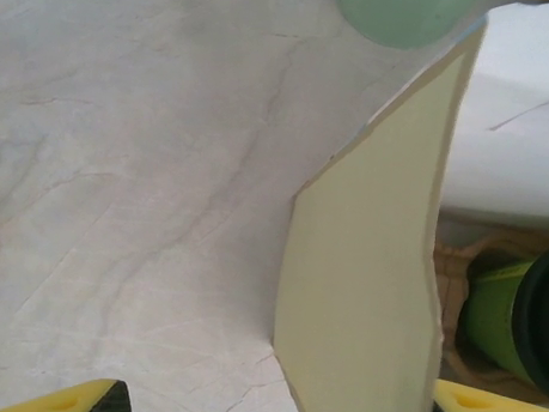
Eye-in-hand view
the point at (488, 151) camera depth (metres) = 0.16
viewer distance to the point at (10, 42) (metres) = 0.34
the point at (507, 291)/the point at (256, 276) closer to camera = point at (507, 291)
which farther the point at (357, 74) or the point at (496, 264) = point at (357, 74)
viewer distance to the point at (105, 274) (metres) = 0.33
